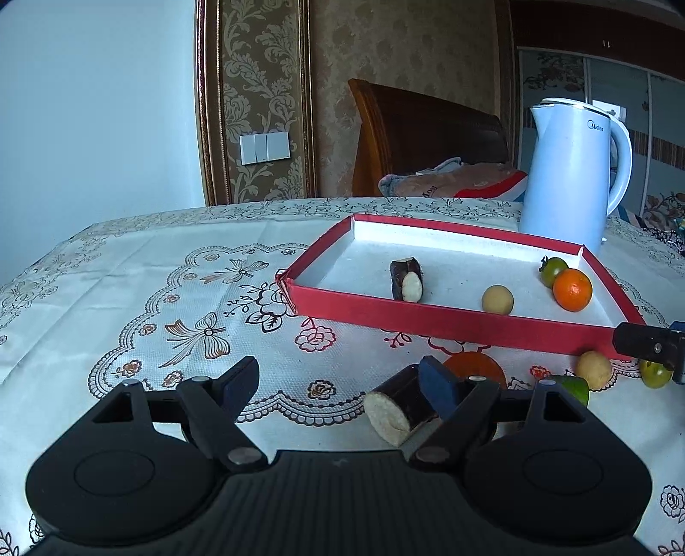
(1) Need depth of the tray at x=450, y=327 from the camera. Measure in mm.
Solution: About 229 mm
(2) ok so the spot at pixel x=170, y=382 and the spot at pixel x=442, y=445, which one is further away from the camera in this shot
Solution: The spot at pixel x=170, y=382
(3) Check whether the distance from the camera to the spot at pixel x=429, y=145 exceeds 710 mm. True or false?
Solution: True
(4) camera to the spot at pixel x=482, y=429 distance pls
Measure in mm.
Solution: About 72 mm
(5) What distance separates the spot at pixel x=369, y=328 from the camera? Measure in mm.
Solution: About 255 mm
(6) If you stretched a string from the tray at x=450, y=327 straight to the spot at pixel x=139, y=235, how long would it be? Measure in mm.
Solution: About 527 mm
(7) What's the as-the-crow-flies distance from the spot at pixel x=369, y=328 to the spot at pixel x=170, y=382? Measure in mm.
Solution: About 158 mm
